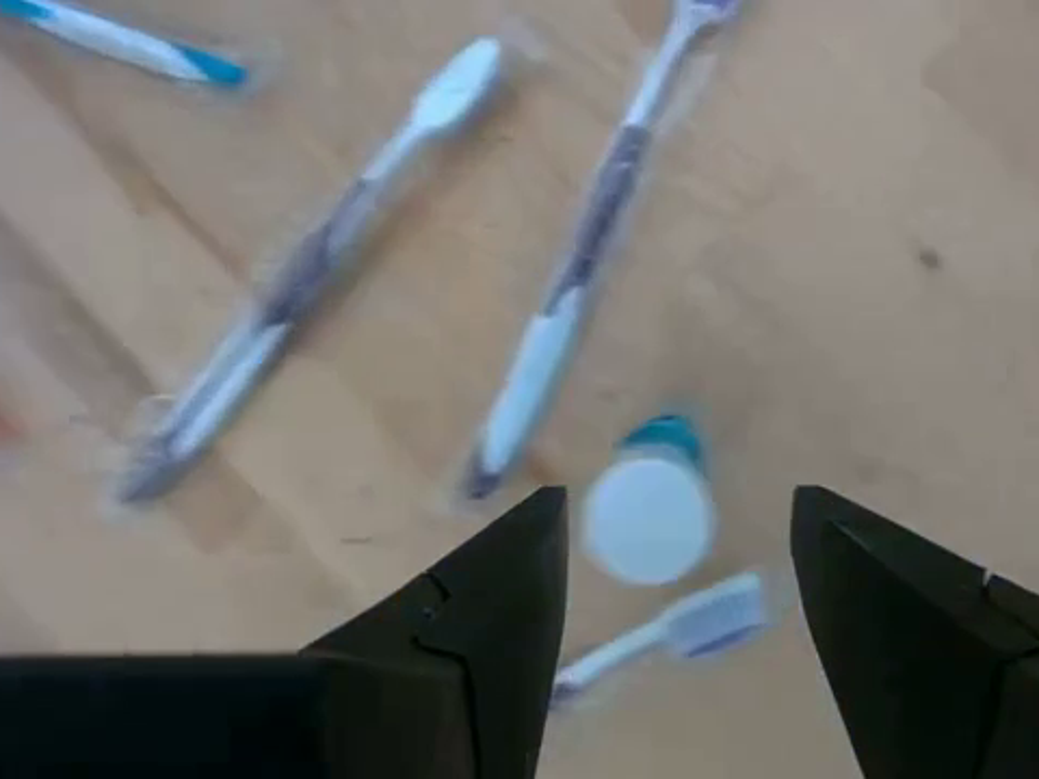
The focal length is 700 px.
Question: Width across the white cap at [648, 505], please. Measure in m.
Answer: 0.025

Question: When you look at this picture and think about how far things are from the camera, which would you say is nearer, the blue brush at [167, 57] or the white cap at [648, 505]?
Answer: white cap

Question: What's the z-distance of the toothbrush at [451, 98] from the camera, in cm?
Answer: 21.2

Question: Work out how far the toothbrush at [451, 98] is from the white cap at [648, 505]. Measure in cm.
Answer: 14.7

